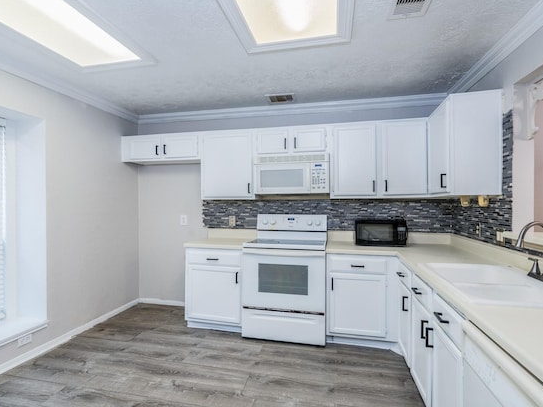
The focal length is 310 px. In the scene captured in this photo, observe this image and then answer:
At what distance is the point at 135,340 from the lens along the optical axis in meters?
2.73

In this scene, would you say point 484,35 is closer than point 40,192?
Yes

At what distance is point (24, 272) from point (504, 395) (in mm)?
3244

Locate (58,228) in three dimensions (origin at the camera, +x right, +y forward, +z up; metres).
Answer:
(-1.86, 2.62, -0.22)

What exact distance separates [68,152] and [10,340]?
1576 mm

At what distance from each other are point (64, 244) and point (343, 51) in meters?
2.81

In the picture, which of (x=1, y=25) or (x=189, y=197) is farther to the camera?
(x=189, y=197)

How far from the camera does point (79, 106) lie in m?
2.86

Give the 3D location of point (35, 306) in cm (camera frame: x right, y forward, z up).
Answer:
(-200, 254, -87)

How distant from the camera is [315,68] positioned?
7.91 ft

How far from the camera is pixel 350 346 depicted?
2689mm

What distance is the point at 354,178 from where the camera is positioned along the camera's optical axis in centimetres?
295

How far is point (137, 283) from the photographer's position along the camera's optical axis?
3719 millimetres

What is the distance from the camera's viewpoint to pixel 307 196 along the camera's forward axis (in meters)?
3.24

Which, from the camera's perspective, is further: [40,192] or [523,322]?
[40,192]

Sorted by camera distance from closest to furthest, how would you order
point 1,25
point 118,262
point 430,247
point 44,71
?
point 1,25, point 44,71, point 430,247, point 118,262

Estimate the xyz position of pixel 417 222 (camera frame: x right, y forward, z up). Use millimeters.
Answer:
(1456, 3118, -190)

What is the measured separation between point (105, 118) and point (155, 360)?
243 centimetres

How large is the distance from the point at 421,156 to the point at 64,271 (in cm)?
337

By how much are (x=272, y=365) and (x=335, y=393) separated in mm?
529

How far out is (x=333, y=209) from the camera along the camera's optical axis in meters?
3.25

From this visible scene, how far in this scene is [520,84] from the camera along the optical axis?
2.00m

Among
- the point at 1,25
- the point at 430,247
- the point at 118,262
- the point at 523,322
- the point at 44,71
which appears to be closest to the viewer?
the point at 523,322
